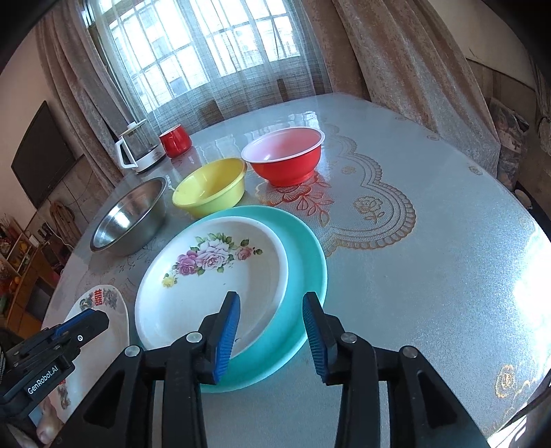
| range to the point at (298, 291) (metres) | 0.168 |
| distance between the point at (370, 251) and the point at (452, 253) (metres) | 0.087 |
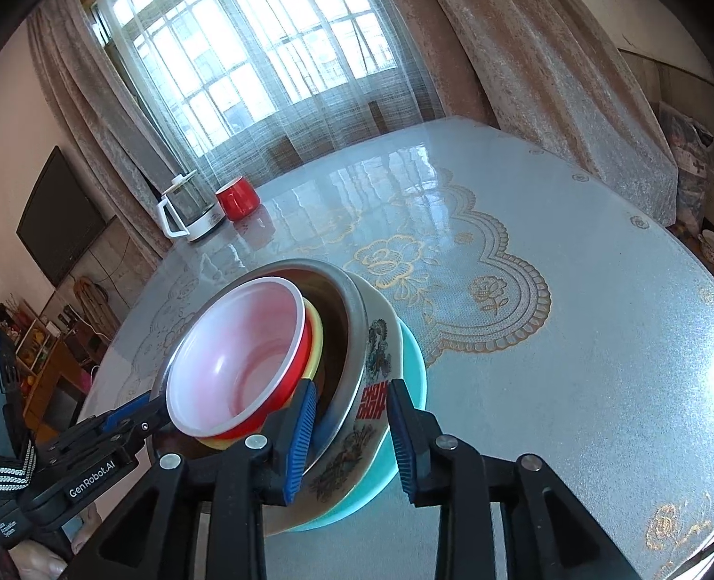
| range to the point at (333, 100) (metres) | 0.887 |
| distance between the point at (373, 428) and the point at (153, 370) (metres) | 0.367 |
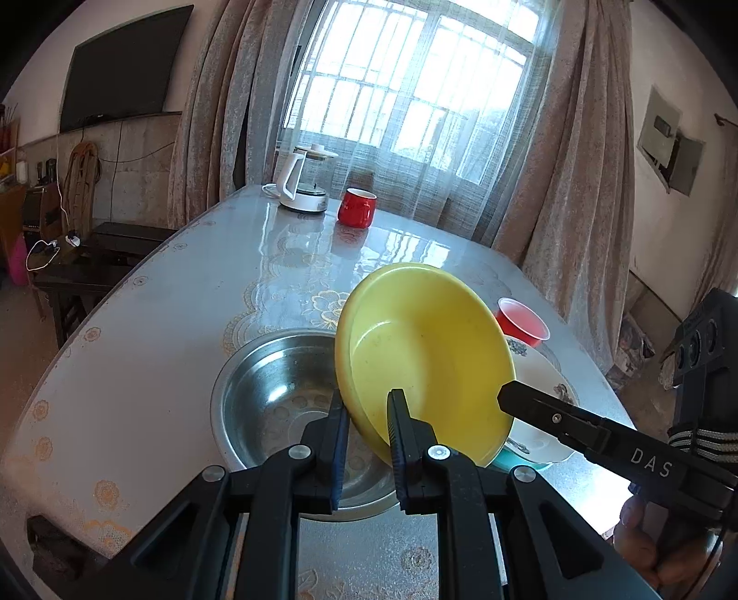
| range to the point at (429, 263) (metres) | 0.650 |
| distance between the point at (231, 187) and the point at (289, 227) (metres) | 0.577 |
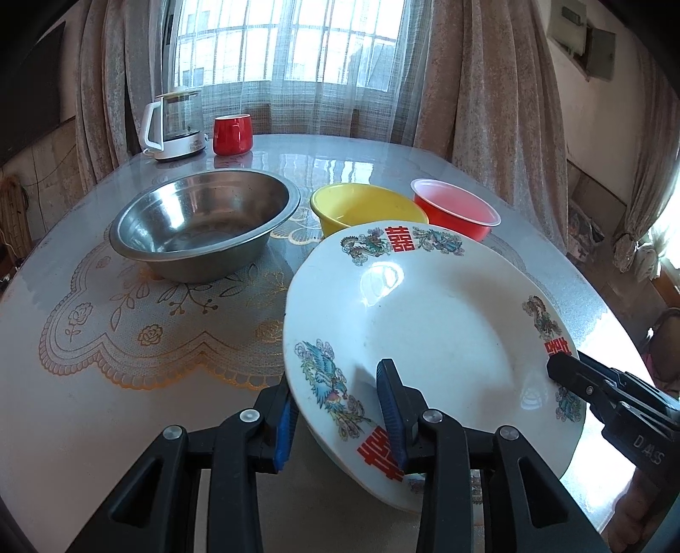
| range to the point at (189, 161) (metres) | 0.439 |
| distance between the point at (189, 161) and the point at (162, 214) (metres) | 0.332 |
